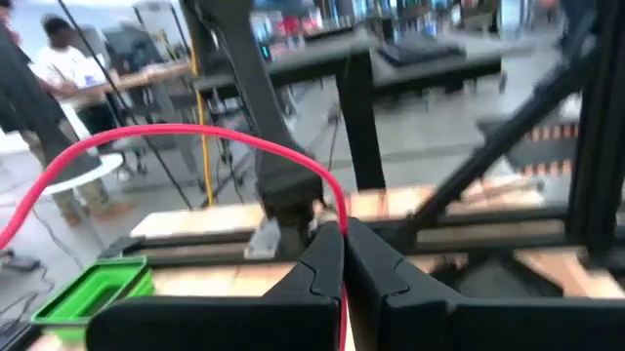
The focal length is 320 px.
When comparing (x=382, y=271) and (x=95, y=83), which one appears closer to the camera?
(x=382, y=271)

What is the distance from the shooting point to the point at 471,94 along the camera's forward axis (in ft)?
11.082

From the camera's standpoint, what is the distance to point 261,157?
0.400 metres

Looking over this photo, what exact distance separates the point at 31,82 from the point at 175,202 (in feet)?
4.246

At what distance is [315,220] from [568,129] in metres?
2.540

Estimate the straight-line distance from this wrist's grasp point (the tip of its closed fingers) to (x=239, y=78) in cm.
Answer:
32.1

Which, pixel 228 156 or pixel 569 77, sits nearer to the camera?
pixel 569 77

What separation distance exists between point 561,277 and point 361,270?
1.284 ft

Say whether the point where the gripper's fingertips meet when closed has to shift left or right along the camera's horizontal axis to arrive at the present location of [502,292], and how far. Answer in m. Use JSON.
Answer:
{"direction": "right", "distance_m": 0.195}

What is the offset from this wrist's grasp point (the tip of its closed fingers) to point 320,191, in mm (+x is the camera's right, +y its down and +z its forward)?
(-3, -2, 314)

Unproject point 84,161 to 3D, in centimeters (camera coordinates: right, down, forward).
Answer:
(-115.9, -8.6, 157.3)

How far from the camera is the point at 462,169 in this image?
0.366 metres

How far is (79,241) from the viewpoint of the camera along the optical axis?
2.284 meters

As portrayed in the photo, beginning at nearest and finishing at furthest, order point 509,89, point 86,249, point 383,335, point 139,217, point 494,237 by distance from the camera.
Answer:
point 383,335 < point 494,237 < point 86,249 < point 139,217 < point 509,89

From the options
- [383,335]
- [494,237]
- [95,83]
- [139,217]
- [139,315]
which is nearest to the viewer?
[139,315]

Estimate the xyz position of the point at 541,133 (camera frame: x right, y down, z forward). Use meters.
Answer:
(1.624, -0.327, 2.248)

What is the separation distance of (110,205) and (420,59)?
2.955 m

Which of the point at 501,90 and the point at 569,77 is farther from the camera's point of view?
the point at 501,90

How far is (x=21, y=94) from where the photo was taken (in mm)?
1400

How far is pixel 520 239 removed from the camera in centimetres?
39.2

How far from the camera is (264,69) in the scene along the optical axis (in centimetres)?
38.5

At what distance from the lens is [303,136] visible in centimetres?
320.8

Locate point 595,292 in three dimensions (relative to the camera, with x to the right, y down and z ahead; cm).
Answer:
(29.2, 11.9, 32.7)

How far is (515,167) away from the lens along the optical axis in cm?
194.4

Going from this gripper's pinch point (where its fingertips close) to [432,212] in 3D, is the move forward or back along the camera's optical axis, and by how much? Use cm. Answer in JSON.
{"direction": "forward", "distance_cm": 28.2}

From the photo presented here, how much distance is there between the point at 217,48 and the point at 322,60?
0.273 metres

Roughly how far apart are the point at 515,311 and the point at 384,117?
3427 mm
